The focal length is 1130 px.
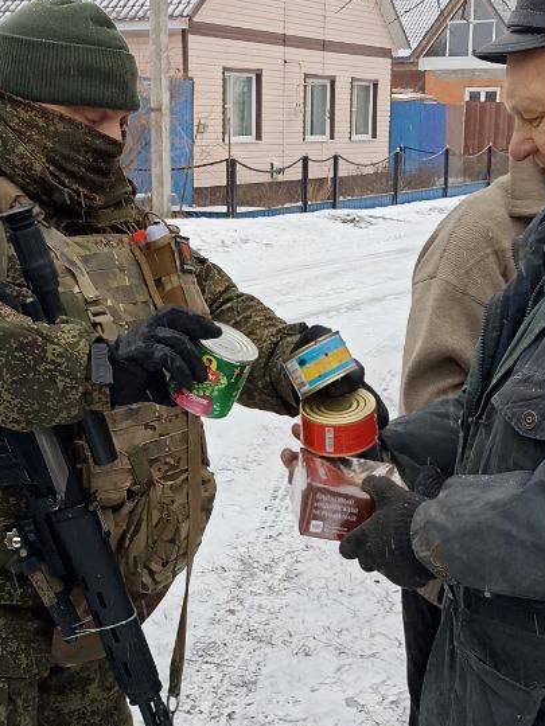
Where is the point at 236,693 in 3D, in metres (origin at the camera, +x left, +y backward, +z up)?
(0.13, -3.93, -1.18)

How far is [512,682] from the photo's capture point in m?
1.69

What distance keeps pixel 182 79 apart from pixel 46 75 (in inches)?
717

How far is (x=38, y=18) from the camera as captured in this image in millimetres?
2319

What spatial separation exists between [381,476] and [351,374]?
0.27 meters

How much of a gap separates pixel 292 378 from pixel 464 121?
30874 millimetres

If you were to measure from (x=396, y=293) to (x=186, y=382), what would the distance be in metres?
9.30

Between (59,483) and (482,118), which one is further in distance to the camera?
(482,118)

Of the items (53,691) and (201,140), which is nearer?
(53,691)

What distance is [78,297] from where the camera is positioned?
2.26 meters

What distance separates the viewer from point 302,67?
24180mm

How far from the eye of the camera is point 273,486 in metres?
6.06

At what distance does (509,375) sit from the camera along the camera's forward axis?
1.82 m

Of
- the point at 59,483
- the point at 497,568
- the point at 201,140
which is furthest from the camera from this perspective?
the point at 201,140

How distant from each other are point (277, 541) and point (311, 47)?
20409 mm

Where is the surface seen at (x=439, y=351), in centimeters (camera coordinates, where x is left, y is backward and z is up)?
(-38, -263, 2)

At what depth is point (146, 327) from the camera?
6.66 ft

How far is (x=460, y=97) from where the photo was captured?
123ft

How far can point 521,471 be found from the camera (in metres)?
1.65

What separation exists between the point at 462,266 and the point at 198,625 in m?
2.30

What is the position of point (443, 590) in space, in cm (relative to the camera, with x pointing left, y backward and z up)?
(-33, -220, -45)

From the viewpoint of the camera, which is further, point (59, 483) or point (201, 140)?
point (201, 140)

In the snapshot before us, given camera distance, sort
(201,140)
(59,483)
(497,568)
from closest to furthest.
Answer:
(497,568) < (59,483) < (201,140)
